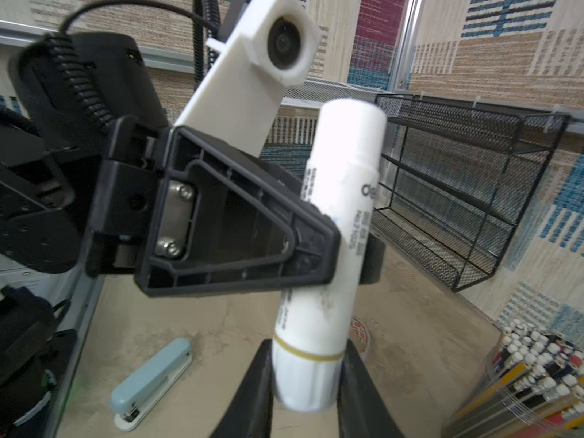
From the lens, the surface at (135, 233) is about 10.6 cm away.
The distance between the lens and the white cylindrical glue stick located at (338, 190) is 7.4 cm.
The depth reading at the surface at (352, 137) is 7.4 cm.
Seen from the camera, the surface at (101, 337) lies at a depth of 41.4 cm.
